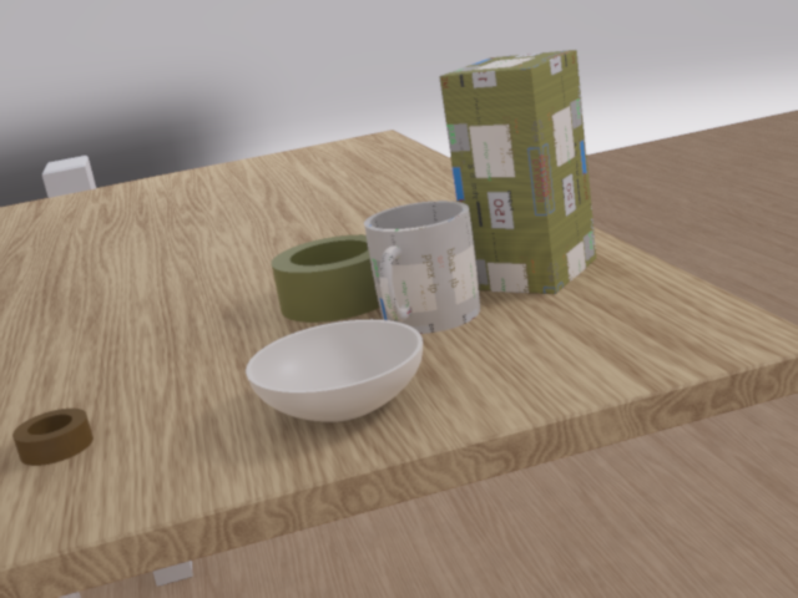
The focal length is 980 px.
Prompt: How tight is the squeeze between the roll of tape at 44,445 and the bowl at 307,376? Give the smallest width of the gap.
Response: 12.4cm

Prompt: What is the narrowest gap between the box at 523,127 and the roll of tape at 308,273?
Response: 7.0cm

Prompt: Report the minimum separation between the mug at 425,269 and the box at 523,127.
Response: 1.8cm

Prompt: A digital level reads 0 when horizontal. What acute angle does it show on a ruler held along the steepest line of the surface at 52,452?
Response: 90°

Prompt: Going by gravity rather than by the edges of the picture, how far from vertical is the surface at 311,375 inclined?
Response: 53°

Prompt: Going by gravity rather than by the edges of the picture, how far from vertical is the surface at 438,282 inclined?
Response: 1°

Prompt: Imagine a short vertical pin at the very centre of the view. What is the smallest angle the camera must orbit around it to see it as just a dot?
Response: 71°

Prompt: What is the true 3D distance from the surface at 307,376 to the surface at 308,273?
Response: 15.3cm

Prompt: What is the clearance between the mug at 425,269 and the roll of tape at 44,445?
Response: 24.0cm

